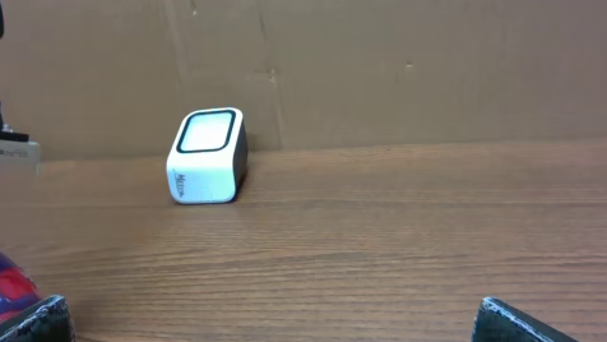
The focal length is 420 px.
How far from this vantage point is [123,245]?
18.16 inches

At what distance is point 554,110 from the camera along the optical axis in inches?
22.31

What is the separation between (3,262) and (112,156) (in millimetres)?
478

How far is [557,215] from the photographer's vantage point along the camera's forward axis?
0.432 m

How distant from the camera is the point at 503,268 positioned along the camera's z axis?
0.369 meters

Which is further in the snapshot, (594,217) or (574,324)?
(594,217)

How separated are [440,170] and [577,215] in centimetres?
15.4

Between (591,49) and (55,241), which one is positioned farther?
(591,49)

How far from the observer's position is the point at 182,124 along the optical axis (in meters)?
0.564

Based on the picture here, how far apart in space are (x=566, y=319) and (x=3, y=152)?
1.359 ft

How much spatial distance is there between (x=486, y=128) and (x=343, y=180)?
0.716 ft

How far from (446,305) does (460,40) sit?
35.7 cm

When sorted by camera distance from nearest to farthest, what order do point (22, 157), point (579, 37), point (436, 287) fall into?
1. point (22, 157)
2. point (436, 287)
3. point (579, 37)

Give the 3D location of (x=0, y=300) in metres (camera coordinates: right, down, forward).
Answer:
(-0.199, 0.085, 0.254)

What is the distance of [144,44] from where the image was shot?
61.9 centimetres

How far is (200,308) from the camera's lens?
0.361 m

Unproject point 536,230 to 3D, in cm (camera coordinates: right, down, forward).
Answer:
(22.1, 5.7, 41.2)

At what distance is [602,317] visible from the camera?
315 mm

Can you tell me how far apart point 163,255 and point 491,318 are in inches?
15.69

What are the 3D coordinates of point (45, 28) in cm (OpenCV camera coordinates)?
(-42.1, -23.2, 63.7)

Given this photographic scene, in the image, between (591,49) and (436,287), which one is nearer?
(436,287)

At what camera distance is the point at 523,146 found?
1.882ft

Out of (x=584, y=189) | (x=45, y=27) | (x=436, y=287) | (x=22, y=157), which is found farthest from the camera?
(x=45, y=27)
